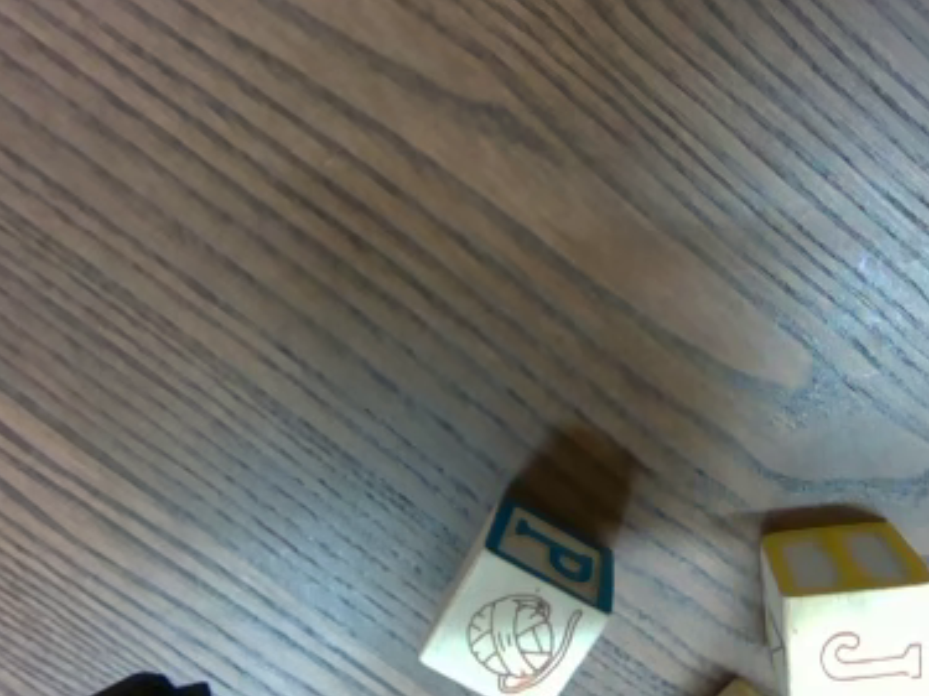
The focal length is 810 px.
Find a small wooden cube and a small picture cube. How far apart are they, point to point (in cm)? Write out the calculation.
Small wooden cube: at (848, 578), depth ≈ 16.1 cm
Small picture cube: at (528, 608), depth ≈ 16.1 cm
Gap across the image ≈ 6.4 cm
Depth gap = 16.1 - 16.1 = 0.0 cm
Straight-line distance = sqrt(gap across the image^2 + depth gap^2) = sqrt(6.4^2 + 0.0^2) = 6.4 cm
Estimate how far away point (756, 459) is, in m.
0.181
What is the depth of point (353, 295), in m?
0.175
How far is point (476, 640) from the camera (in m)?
0.164
